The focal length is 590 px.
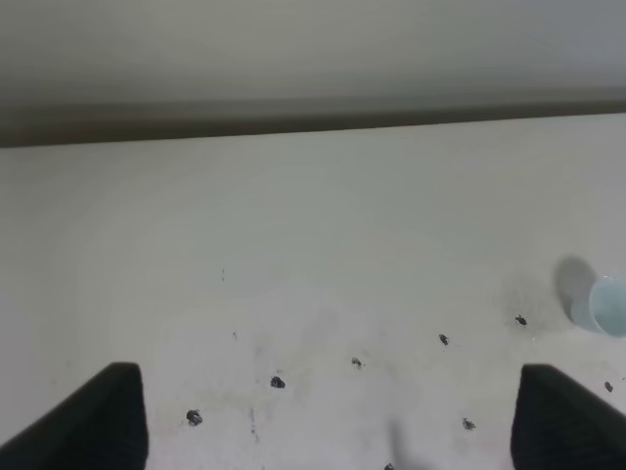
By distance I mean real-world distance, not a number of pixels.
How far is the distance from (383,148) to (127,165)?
0.22m

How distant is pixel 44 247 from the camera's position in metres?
0.41

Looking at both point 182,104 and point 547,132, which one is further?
point 547,132

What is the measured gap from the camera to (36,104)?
461 millimetres

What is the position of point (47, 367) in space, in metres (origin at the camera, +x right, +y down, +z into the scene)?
(-0.175, 0.083, 0.389)

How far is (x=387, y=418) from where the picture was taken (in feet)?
1.55

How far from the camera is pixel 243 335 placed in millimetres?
443

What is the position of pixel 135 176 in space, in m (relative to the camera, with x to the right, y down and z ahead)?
(-0.136, -0.047, 0.445)

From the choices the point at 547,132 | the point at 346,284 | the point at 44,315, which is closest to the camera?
the point at 44,315

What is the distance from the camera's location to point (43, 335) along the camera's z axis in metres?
0.39

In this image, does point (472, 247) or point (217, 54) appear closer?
point (217, 54)

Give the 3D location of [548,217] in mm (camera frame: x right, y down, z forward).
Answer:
(228, -21, 594)

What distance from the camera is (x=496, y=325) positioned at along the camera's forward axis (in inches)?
21.07

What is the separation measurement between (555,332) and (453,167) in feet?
0.59

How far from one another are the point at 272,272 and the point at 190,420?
12.4 cm

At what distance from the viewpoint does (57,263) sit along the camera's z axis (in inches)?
16.07

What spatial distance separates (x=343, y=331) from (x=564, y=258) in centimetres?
25.4

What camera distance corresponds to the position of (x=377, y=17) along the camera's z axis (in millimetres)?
459

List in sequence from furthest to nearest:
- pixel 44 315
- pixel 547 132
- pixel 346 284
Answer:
1. pixel 547 132
2. pixel 346 284
3. pixel 44 315

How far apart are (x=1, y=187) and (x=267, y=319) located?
207mm

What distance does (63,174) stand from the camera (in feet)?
1.40

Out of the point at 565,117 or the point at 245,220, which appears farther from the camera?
the point at 565,117
